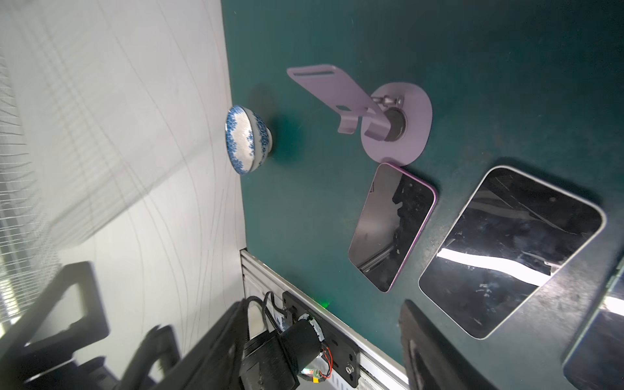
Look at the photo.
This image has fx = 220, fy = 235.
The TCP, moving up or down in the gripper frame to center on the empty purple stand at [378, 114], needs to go 56 mm up.
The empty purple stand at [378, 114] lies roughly 147 mm from the fingertips.
